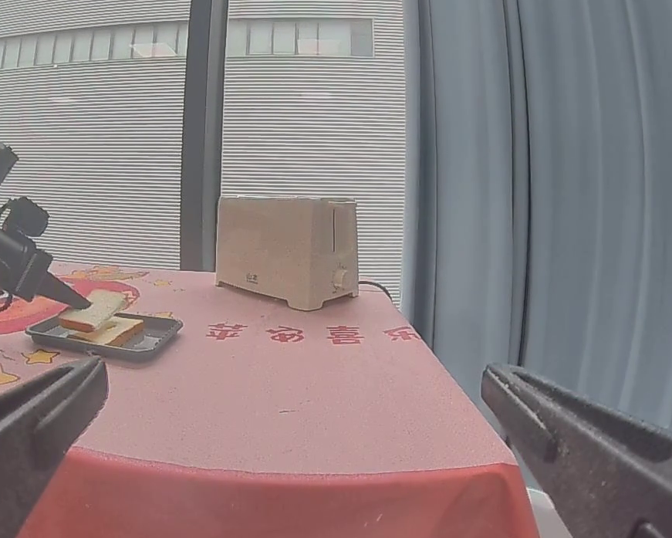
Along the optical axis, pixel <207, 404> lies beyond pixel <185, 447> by 0.061 m.
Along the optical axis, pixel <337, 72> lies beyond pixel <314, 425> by 0.742 m.
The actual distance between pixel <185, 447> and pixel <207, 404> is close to 0.063 m.
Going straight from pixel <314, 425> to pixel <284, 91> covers 0.981 m.
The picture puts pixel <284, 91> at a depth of 1.057 m.
